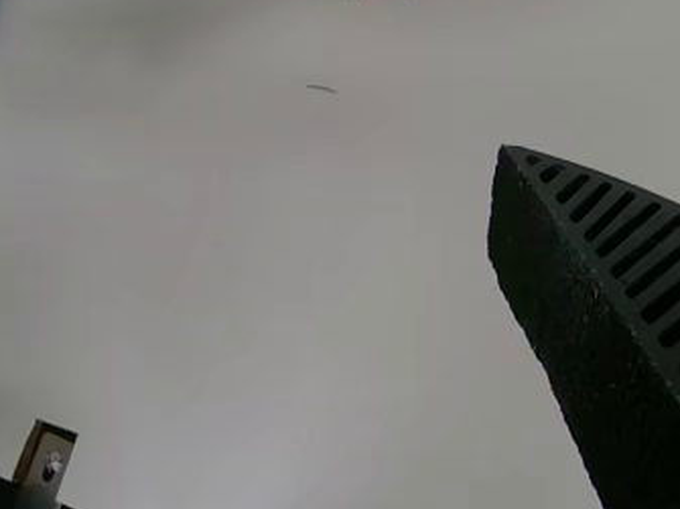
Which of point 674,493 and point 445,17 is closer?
point 674,493

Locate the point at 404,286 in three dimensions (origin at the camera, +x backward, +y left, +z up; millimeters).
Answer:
(-437, -34, -17)

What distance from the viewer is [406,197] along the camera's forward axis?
0.453m

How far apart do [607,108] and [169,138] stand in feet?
0.924

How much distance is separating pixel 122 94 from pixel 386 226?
0.243 m

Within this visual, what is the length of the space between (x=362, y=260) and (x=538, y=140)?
115 millimetres

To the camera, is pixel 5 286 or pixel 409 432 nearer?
pixel 409 432

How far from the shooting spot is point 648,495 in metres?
0.081

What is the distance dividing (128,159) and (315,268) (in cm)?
17.7

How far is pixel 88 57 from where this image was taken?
0.601 m

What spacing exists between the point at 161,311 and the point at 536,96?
257 millimetres

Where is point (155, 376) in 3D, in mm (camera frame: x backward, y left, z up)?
(-482, 112, -73)

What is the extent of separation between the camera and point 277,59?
523 mm

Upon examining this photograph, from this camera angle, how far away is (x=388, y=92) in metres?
0.479

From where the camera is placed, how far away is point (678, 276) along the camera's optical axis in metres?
0.086

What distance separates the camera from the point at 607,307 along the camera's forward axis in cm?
8.6

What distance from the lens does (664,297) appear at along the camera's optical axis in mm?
85

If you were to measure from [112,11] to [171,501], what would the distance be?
37.7 centimetres

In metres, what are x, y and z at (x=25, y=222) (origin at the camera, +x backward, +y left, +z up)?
(-0.571, 0.232, 0.024)

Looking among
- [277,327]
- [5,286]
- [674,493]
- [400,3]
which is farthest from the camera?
[5,286]

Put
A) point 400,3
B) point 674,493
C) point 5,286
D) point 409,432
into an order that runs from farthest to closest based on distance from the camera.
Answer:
point 5,286
point 400,3
point 409,432
point 674,493

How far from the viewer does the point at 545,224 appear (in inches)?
3.98

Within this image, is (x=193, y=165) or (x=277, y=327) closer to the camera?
(x=277, y=327)
